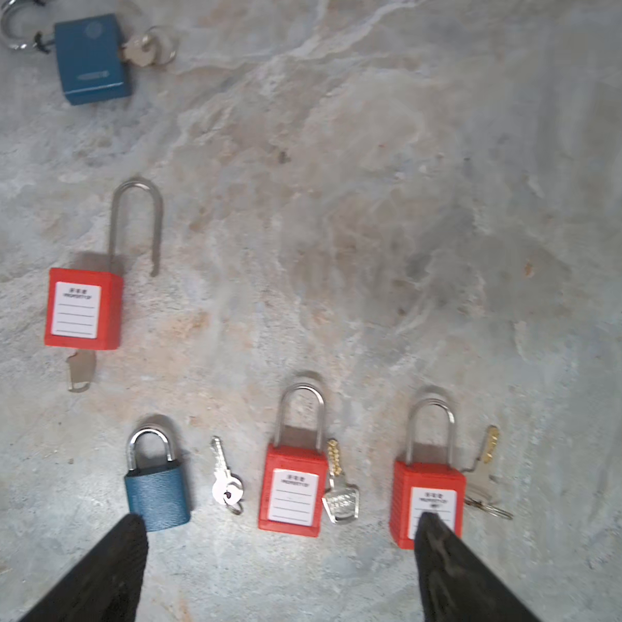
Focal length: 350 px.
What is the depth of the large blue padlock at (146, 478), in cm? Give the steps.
Real size: about 3.6 cm
Edges: (125, 482), (181, 472)
Size in pixels = sqrt((181 - 125)^2 + (482 - 472)^2) = 57 px
Depth = focal length * real size / size in pixels = 350 * 3.6 / 57 = 22.1 cm
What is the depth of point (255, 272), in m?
0.23
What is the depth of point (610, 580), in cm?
23.6
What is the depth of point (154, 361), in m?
0.23
